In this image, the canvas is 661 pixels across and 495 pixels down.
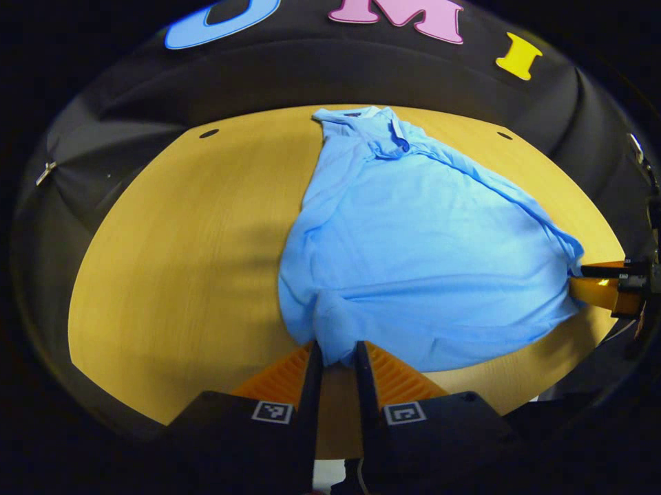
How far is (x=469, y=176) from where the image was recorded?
0.252 m

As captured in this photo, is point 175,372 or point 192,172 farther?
point 192,172

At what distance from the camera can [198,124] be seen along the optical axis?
1.563 feet

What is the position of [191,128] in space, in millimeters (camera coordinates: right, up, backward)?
(-432, 418, -481)

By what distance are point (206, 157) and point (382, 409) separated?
456 millimetres

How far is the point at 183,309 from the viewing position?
156 mm

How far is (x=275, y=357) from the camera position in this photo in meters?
0.133

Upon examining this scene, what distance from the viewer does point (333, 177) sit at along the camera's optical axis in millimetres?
237

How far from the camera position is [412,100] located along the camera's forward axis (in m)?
0.461

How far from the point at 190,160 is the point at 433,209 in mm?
428

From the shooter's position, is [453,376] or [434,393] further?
[453,376]

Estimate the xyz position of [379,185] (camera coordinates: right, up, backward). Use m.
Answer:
(0.055, 0.080, -0.237)

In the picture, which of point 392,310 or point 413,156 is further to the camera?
point 413,156

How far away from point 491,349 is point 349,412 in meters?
0.118

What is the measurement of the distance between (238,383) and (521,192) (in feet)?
1.338

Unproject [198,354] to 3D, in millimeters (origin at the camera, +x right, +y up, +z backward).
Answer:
(-106, -95, -132)

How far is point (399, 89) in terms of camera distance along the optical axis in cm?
42.8

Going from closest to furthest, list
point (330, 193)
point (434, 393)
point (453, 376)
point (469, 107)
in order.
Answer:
point (434, 393) → point (453, 376) → point (330, 193) → point (469, 107)

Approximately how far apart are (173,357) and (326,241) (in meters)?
0.182

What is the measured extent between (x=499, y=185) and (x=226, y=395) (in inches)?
14.56

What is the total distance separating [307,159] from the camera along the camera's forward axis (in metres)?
0.291

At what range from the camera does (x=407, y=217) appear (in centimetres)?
20.6

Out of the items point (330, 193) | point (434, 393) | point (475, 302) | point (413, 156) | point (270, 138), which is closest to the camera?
point (434, 393)
